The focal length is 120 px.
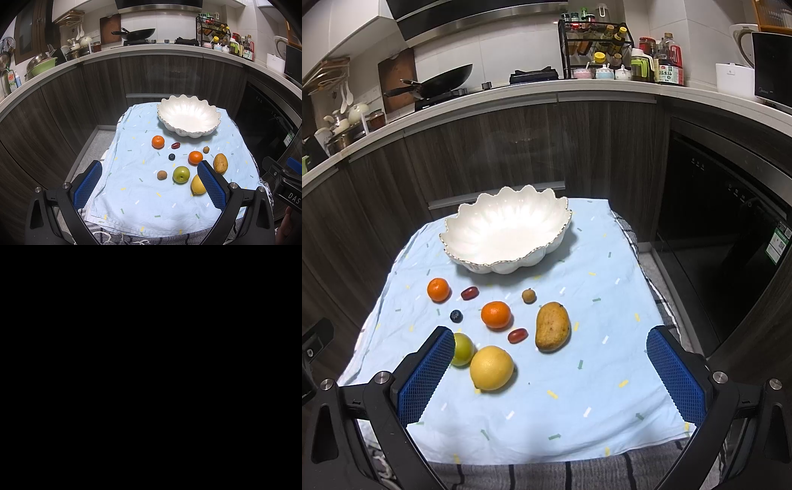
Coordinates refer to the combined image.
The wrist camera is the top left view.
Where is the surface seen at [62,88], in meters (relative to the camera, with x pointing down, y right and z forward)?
(-0.283, -0.621, 0.616)

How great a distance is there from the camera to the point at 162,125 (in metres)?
0.498

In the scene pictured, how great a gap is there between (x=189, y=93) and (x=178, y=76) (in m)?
0.160

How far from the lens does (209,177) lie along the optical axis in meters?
0.079

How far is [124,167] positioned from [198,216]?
0.262 meters

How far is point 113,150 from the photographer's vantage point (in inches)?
15.58

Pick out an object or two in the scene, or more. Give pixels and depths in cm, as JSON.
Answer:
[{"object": "light blue cloth", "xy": [151, 198], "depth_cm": 26.7}, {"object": "lemon", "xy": [197, 185], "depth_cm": 24.9}, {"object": "green apple", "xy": [181, 174], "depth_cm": 28.0}, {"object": "mango", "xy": [220, 163], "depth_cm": 30.0}, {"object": "wok", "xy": [139, 34], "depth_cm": 73.2}, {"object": "white scalloped bowl", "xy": [188, 116], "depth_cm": 54.1}]

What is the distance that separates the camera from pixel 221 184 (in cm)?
6.4

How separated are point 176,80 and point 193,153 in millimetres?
618

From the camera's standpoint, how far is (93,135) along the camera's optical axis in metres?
1.111

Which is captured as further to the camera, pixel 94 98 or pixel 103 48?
pixel 103 48

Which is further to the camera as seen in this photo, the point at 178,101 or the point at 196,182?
the point at 178,101

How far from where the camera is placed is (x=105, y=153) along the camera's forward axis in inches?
15.46

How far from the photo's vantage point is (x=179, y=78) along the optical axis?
76.7 cm

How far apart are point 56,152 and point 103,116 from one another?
0.595 metres

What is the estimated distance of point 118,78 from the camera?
819 millimetres

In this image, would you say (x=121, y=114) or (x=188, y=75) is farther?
(x=121, y=114)

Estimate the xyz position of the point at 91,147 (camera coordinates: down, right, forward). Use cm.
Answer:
(18.9, -57.5, 104.3)
